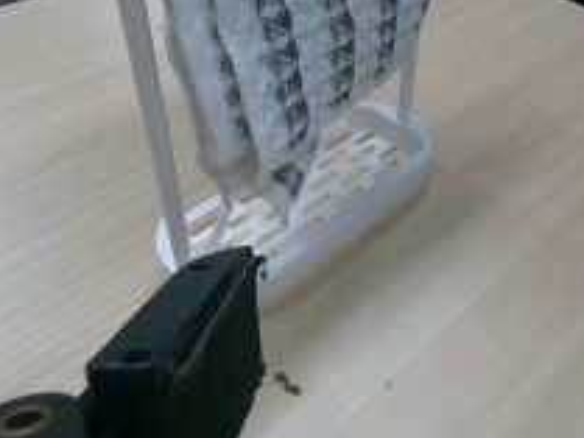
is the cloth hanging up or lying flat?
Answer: it's hanging up on the rack.
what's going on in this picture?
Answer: a pale cloth with dark triangle patterns hangs over a white rack with a slotted base on a light wood surface, with a black gripper part in the foreground.
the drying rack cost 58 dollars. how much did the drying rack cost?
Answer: 58 dollars
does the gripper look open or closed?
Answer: can't tell from this view
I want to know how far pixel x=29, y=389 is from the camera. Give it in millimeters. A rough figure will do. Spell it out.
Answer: two hundred sixty-one millimetres
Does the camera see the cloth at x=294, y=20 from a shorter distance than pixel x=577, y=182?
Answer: yes
